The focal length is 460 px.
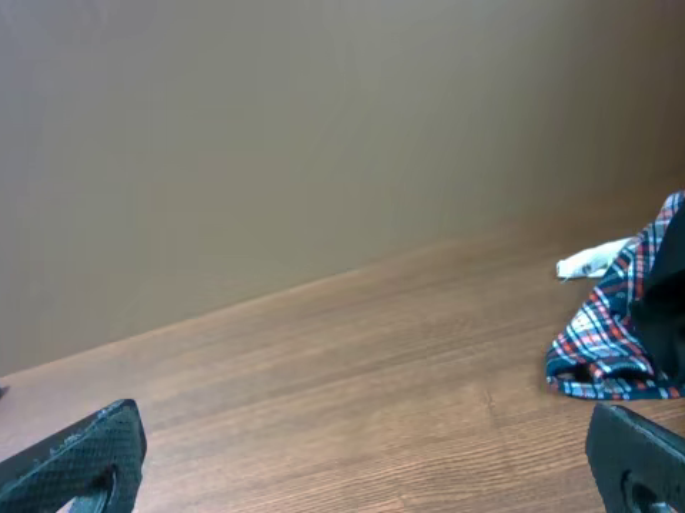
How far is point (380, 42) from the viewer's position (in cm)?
52.1

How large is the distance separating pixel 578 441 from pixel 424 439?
0.345ft

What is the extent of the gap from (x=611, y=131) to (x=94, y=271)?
0.70 meters

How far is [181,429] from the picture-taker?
443mm

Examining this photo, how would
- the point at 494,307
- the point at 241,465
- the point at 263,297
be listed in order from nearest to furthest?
the point at 241,465
the point at 494,307
the point at 263,297

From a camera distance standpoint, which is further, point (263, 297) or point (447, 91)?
point (263, 297)

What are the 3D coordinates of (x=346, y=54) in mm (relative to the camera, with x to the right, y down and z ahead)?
(5, -230, 526)

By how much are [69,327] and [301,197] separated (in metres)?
0.38

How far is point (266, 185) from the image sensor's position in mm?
590

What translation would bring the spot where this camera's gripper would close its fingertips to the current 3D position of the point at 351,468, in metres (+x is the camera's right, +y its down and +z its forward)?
(0.000, 0.119, 0.240)

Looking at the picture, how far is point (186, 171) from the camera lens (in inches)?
22.82

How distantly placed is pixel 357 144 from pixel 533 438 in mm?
390

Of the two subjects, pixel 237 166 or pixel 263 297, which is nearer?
pixel 237 166

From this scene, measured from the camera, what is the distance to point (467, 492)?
0.935ft

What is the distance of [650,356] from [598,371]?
0.120 ft

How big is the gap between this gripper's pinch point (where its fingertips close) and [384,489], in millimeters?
247

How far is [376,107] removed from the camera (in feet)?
1.81

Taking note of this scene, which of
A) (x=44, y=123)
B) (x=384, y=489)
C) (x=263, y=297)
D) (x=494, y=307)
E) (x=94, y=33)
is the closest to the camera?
(x=384, y=489)

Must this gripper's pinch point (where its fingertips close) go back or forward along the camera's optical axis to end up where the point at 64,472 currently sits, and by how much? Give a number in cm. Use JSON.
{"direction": "back", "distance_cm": 2.2}

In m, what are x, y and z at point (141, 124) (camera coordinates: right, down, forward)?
(-0.232, -0.154, 0.554)

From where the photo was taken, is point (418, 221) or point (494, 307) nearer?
point (494, 307)

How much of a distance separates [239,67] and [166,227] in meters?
0.22

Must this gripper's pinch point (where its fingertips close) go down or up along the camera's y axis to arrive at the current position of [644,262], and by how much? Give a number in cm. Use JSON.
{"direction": "up", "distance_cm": 2.9}

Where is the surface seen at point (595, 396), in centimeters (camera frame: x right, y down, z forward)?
(17.8, 9.9, 31.2)

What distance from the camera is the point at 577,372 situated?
326 mm

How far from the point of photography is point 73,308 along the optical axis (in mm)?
657

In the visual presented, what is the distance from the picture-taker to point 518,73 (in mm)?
538
